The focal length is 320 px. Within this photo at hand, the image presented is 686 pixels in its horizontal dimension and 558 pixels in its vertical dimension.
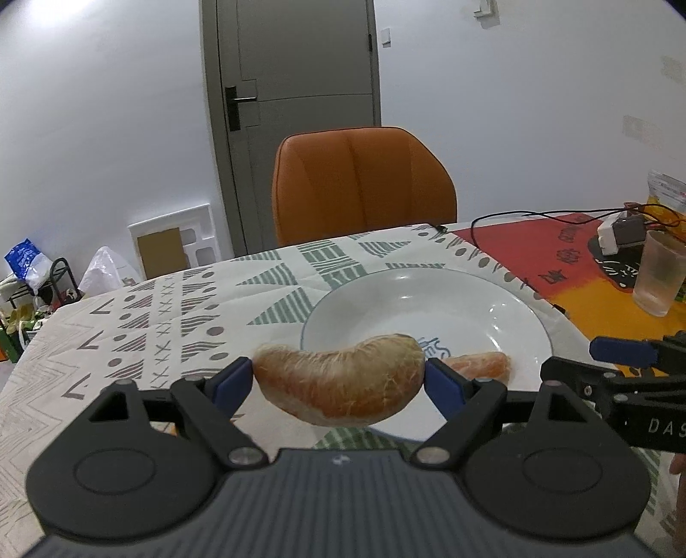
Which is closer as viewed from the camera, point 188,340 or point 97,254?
point 188,340

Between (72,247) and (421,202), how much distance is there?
173.2 centimetres

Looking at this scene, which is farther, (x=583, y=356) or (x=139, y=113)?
(x=139, y=113)

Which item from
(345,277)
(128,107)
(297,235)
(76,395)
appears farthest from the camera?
(128,107)

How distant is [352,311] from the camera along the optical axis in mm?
297

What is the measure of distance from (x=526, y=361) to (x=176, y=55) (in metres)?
1.703

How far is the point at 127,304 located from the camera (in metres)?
0.370

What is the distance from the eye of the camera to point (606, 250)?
416mm

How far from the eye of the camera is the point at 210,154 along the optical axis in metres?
1.367

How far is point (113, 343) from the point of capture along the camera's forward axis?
0.300m

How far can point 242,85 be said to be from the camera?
4.116 ft

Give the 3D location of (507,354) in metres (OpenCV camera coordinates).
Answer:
(0.143, 0.058, 0.243)

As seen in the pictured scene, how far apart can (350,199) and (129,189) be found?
4.072 feet

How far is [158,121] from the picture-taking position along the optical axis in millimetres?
1192

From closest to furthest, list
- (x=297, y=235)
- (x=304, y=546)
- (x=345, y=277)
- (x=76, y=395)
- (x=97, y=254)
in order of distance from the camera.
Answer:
(x=304, y=546), (x=76, y=395), (x=345, y=277), (x=297, y=235), (x=97, y=254)

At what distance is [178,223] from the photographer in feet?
4.721

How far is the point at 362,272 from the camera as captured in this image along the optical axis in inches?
15.42

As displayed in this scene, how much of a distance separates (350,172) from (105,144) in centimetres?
131.4

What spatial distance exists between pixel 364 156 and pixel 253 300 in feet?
1.743

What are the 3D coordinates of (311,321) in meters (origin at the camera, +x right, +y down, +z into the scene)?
(-0.025, 0.028, 0.265)

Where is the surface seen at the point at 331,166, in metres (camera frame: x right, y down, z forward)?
(-0.022, -0.276, 0.694)

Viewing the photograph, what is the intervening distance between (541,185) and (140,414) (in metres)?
1.021

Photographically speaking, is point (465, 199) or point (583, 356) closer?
point (583, 356)
